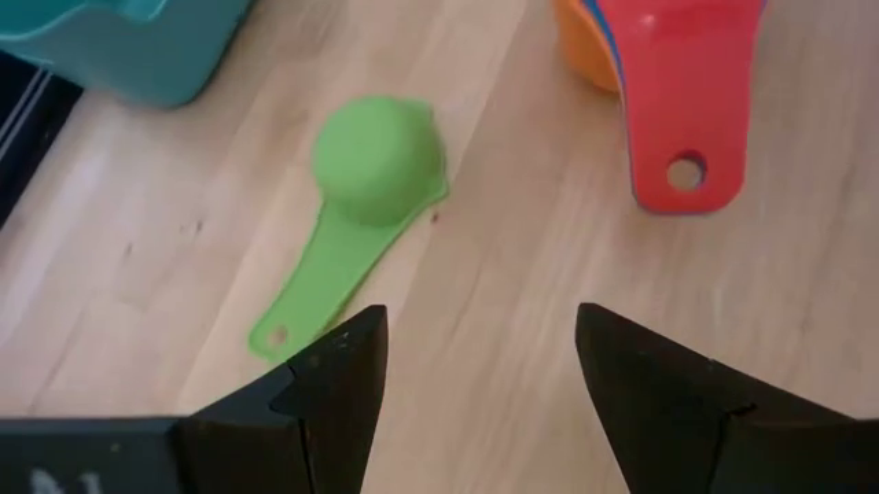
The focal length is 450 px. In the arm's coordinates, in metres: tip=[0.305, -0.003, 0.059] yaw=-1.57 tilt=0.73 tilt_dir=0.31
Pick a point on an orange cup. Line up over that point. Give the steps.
Orange cup: pixel (587, 54)
Where the gripper would land: (516, 357)
Error right in the image ≈ 0.037 m
Error up in the image ≈ 0.112 m
Image right, in the arm's axes = (cos(yaw), sin(yaw)) = (cos(-1.57), sin(-1.57)) = (0.001, -1.000)
Image up, in the arm's axes = (-sin(yaw), cos(yaw)) = (1.000, 0.001)
Move = error right · image right + error up · image up = 0.037 · (0.001, -1.000) + 0.112 · (1.000, 0.001) = (0.112, -0.037) m
New position = tip + move = (0.305, -0.003) + (0.112, -0.037) = (0.417, -0.040) m
Length of the move = √(0.112² + (-0.037)²) = 0.118 m
Lined up before the move (within 0.02 m)? 0.118 ≥ 0.02, so no
